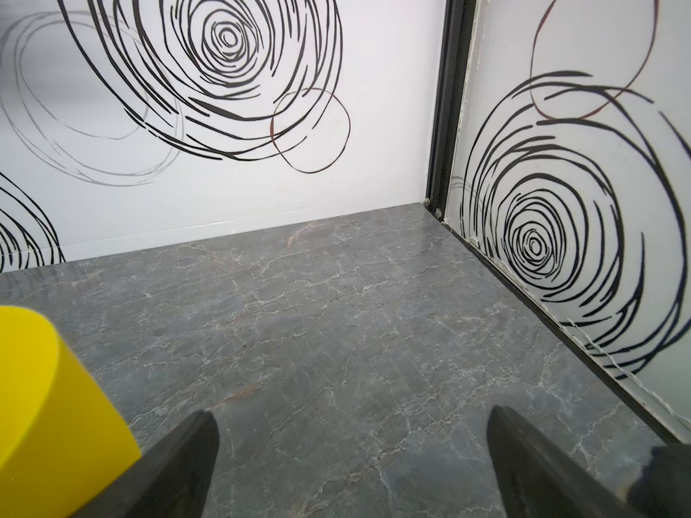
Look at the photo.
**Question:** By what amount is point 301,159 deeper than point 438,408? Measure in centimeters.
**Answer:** Roughly 24.7 cm.

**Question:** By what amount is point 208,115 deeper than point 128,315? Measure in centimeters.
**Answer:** Roughly 8.5 cm.

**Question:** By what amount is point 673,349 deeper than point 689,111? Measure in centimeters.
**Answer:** Roughly 3.2 cm.

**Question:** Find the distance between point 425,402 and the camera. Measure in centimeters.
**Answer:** Roughly 23.1 cm.

